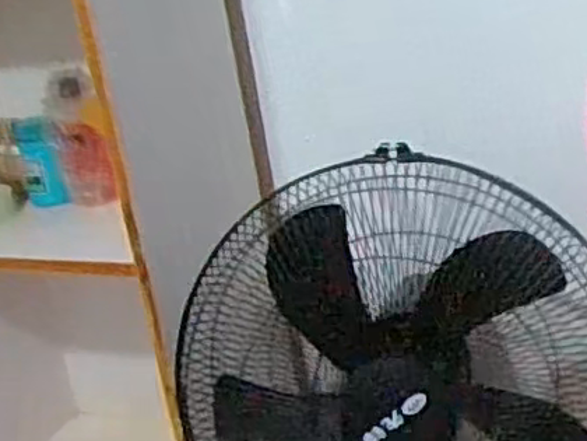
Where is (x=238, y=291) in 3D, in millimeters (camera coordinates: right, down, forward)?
(-51, 67, 831)

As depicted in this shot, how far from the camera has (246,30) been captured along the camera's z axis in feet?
3.431

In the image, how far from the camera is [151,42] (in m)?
0.890

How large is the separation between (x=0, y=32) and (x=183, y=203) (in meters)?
0.414

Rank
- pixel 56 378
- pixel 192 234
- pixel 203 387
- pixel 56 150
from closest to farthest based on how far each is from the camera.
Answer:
pixel 203 387
pixel 192 234
pixel 56 150
pixel 56 378

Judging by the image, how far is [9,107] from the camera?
119.9 cm

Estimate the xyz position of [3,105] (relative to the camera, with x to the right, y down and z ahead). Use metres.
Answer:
(-0.393, -0.159, 1.193)

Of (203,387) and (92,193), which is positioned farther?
(92,193)

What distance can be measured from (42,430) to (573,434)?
86.4 centimetres

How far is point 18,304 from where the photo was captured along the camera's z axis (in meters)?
1.307

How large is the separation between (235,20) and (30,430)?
28.19 inches

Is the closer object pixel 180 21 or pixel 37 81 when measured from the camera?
pixel 180 21

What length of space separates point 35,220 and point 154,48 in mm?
484

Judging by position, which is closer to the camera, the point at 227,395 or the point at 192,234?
the point at 227,395

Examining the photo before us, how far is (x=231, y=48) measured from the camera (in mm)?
1016

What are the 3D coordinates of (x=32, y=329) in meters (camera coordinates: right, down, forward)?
(-0.384, 0.158, 1.334)

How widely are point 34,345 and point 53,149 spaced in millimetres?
363

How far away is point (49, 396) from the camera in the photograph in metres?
1.370

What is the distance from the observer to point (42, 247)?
1293 millimetres

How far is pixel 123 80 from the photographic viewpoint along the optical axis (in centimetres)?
86.1

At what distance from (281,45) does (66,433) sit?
2.349ft

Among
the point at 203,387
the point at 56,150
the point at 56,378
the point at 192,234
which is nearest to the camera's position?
the point at 203,387

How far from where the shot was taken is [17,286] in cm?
129.4
